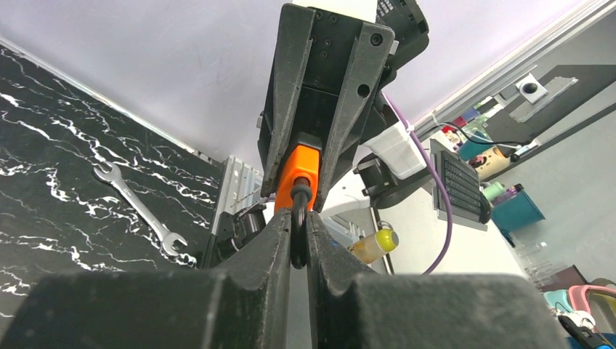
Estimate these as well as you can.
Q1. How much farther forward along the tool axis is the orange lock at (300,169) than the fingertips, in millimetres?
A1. 26 millimetres along the approach axis.

